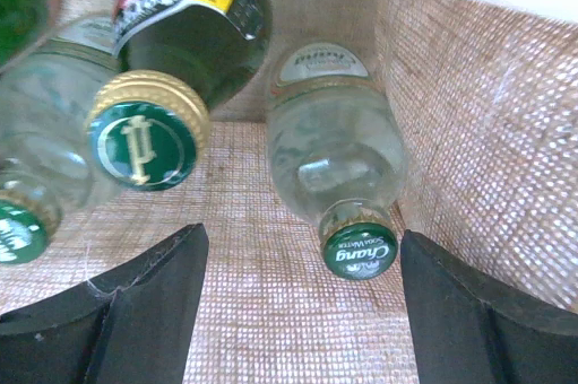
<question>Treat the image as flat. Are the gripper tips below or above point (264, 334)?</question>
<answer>Above.</answer>
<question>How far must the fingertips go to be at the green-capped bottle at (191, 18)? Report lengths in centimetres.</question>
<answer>8.1 centimetres.</answer>
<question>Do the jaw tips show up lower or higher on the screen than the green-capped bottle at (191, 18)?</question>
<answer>Lower.</answer>
